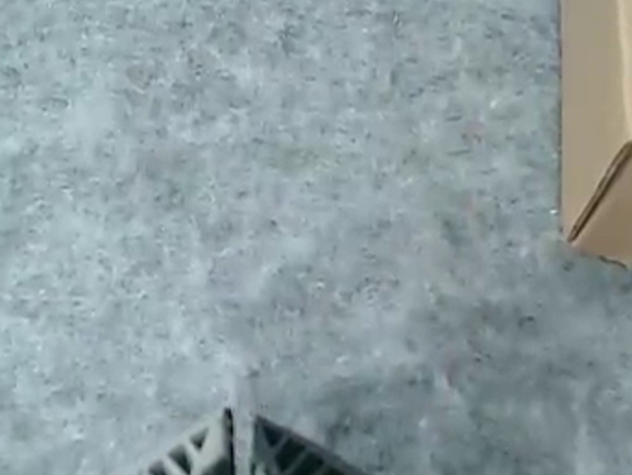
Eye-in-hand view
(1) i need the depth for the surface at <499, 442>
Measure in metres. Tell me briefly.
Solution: 0.16 m, roughly.
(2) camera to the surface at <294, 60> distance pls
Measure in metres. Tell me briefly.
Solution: The depth is 0.19 m.
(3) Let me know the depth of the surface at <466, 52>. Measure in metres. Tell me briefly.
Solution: It's 0.19 m away.
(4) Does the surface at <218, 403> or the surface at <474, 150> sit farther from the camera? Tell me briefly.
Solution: I'd go with the surface at <474, 150>.
